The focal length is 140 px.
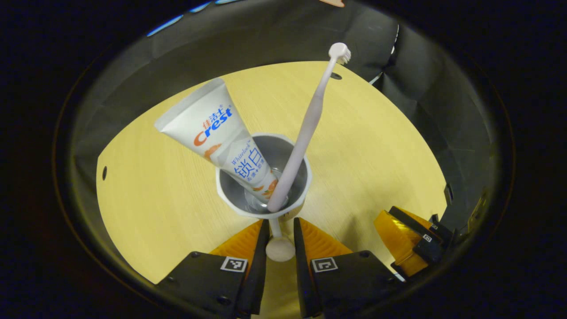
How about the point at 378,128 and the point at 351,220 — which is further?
the point at 378,128

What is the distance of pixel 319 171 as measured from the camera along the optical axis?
0.232 metres

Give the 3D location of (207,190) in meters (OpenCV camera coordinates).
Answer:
(-0.122, 0.052, 0.203)

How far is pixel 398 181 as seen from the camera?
23.2 cm

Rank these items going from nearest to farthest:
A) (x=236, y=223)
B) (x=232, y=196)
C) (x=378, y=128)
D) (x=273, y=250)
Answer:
(x=273, y=250), (x=232, y=196), (x=236, y=223), (x=378, y=128)

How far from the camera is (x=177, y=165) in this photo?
218 mm

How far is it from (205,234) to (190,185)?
0.097 meters

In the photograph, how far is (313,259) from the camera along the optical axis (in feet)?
0.203

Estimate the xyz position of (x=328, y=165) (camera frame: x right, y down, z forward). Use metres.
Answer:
(0.078, 0.005, 0.238)

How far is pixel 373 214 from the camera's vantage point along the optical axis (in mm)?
199

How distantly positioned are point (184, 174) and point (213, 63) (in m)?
0.393

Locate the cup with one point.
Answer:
(283, 153)

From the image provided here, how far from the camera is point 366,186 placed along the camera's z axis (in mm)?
222

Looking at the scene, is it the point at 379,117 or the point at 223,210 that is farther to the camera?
the point at 379,117

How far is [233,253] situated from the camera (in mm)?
72

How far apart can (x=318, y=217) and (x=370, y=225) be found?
10.2cm

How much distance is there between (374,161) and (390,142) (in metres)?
0.110

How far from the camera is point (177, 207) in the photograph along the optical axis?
0.185m
